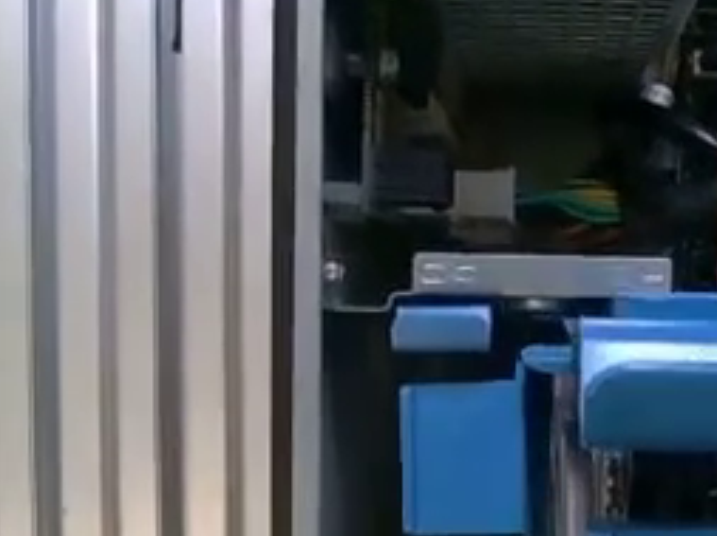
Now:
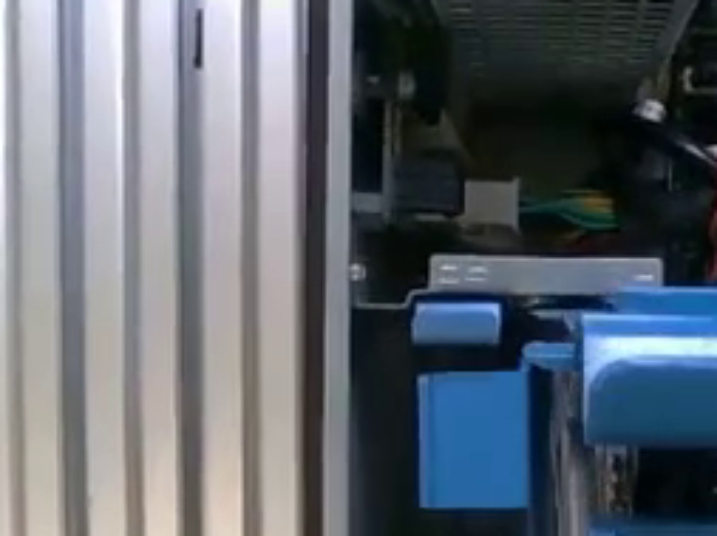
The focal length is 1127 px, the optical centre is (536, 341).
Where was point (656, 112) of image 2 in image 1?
[663, 96]
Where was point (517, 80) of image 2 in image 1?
[513, 61]
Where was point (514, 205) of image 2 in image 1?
[509, 197]
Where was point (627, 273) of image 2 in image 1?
[633, 273]
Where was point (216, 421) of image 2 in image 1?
[197, 424]
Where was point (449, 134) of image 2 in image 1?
[438, 119]
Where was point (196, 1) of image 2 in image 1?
out of view
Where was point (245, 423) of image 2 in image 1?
[227, 427]
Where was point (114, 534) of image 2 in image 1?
out of view
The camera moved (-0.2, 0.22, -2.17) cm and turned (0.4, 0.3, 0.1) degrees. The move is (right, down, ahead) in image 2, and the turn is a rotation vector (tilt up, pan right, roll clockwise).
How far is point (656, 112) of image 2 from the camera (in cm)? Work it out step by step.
In image 1: (663, 96)
Lens distortion: small
Without the rotation = (663, 96) rotated by (-0.4, -0.3, -0.1) degrees = (656, 104)
Parallax in y = 104 - 112 = -8 px, too small to triangulate
Estimated depth ≈ 32.2 cm
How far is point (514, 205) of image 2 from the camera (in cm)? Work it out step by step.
In image 1: (509, 197)
Lens distortion: small
Without the rotation = (509, 197) rotated by (-0.4, -0.3, -0.1) degrees = (503, 205)
Parallax in x = 503 - 514 = -11 px
Pixels from centre = 503 - 536 = -33 px
Depth = (focal length · move right - pixels from centre · move ahead) / parallax = (1127 · (-0.2) - (-33) · (-2.17)) / (-11) = (-225.4 - 71.61) / (-11) = -297.01 / (-11) = 27.0 cm
